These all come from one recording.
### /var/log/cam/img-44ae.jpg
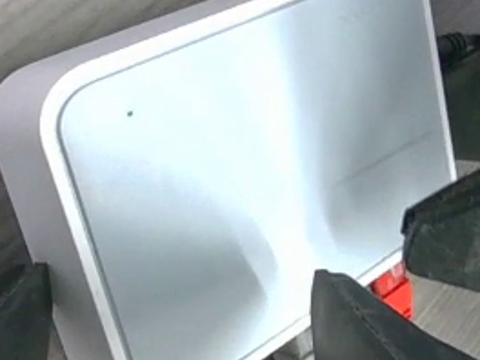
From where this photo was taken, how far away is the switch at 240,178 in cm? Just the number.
15
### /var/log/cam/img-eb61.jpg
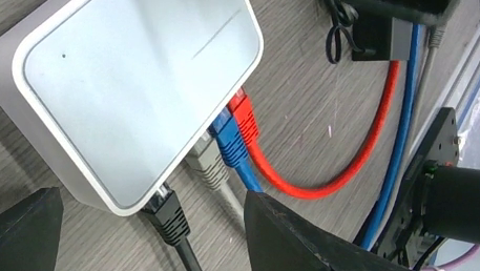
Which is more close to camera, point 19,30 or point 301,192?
point 19,30
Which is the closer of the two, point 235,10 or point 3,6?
point 3,6
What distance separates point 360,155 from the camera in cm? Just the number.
34
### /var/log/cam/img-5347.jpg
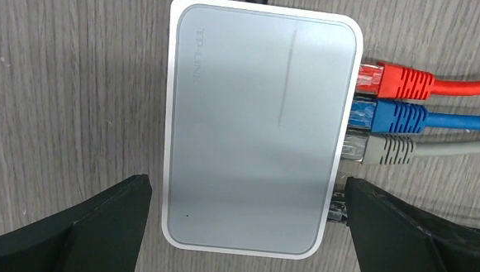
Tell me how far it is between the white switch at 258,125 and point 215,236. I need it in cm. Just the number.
5
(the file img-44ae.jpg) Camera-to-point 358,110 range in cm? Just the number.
17
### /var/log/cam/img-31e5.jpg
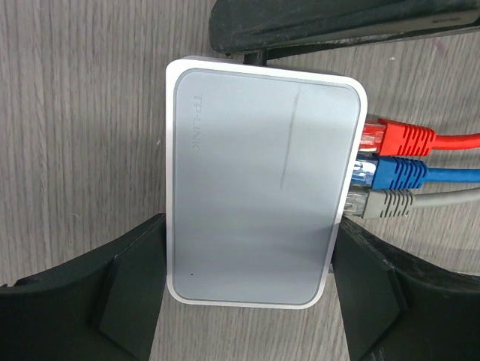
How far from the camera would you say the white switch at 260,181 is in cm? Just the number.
12
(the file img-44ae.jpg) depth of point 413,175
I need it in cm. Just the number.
19
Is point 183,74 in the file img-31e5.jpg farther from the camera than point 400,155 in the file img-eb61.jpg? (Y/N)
N.
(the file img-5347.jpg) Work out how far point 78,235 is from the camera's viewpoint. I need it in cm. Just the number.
9
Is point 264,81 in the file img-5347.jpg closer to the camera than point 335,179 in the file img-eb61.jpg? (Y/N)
Y.
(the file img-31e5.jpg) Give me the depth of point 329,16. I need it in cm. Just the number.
8
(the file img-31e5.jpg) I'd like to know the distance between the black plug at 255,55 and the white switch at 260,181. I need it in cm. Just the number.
5
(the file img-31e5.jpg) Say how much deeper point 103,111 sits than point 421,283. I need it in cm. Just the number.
8
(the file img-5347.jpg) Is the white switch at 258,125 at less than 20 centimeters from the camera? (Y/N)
Y.
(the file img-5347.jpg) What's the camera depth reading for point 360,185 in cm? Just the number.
13
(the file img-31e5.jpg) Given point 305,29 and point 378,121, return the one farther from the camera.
point 378,121
